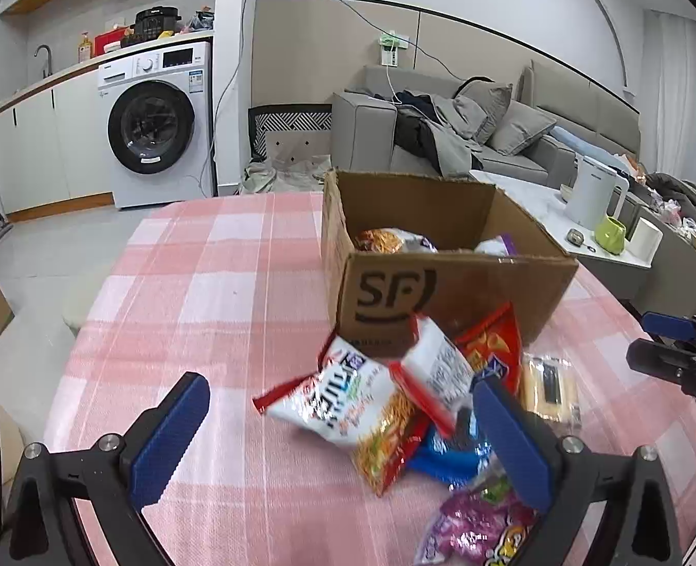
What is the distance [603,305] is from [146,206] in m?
2.005

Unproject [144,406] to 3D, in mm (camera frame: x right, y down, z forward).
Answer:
(-167, 102, 207)

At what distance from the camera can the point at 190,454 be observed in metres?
0.185

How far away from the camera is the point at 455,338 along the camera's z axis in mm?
249

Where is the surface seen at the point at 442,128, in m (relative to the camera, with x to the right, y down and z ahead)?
(0.485, -0.784, 1.422)

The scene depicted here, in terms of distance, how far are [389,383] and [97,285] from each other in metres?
1.337

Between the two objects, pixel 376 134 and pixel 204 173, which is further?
pixel 204 173

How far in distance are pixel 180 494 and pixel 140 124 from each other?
1.836 metres

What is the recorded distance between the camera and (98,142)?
49.50 inches

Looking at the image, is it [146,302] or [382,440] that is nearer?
[382,440]

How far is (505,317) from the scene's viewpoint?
216 mm

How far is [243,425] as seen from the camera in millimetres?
212

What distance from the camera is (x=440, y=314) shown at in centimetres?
24.8

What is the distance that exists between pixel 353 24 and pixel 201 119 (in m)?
1.186

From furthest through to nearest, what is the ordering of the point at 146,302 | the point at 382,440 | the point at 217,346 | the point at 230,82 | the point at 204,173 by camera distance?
1. the point at 204,173
2. the point at 230,82
3. the point at 146,302
4. the point at 217,346
5. the point at 382,440

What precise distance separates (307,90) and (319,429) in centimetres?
215.2

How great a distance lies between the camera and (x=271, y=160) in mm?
2011

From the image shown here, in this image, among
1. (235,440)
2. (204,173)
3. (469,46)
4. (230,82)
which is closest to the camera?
(235,440)

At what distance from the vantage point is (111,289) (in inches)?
12.18

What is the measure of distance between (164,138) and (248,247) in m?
1.494

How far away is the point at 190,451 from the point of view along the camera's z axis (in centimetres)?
18.7

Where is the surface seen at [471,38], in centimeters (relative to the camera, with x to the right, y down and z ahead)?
(89.6, -175.0, 163.9)
